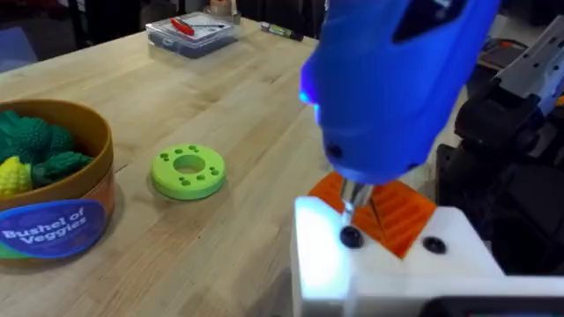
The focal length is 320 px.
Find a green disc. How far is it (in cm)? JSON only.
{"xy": [189, 165], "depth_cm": 41.1}
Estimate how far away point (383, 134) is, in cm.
9.4
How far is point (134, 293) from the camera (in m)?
0.279
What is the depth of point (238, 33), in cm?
86.3
